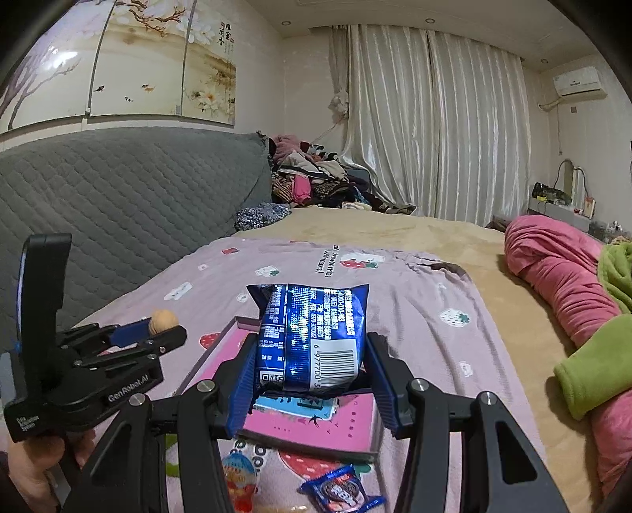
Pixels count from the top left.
How far is pixel (286, 139) to pixel (203, 445)? Give it in m.
Answer:
Straight line: 2.19 m.
For this image, determine the depth of pixel (132, 378). Give it in m.
Answer:
Pixel (132, 378) sits about 0.10 m away.
Depth-wise, which is further back, pixel (498, 197) or pixel (464, 289)?
Answer:
Pixel (498, 197), by depth.
